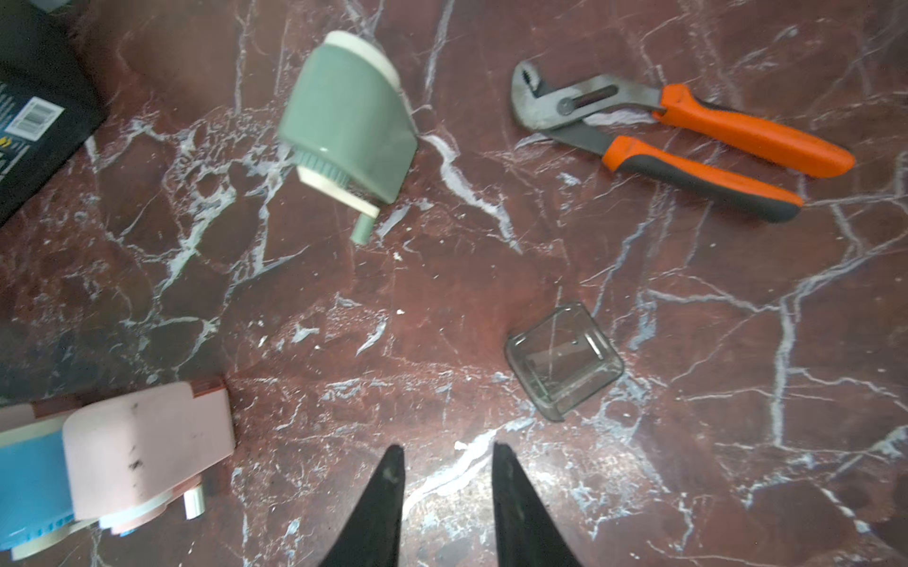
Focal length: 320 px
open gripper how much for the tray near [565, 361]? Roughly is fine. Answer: 6 centimeters
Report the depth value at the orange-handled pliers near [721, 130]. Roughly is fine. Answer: 20 centimeters
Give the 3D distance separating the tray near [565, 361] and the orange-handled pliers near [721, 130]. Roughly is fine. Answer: 17 centimeters
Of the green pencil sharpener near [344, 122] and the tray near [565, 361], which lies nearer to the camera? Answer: the green pencil sharpener
